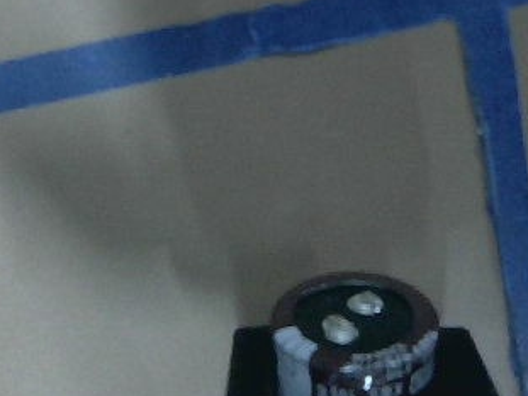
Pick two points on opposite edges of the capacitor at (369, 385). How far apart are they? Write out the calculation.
Physical size ~ 2.7 cm
Endpoints: (279, 385), (432, 385)
Apparent size = 432 - 279 = 153 px
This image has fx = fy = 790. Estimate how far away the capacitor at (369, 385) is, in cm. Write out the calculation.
Distance = focal length * physical size / apparent size = 790 * 2.7 / 153 = 13.9 cm
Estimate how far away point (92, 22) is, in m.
0.15
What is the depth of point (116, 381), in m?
0.18
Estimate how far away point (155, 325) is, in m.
0.17
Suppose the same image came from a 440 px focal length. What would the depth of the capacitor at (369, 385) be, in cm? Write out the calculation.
Distance = focal length * physical size / apparent size = 440 * 2.7 / 153 = 7.8 cm
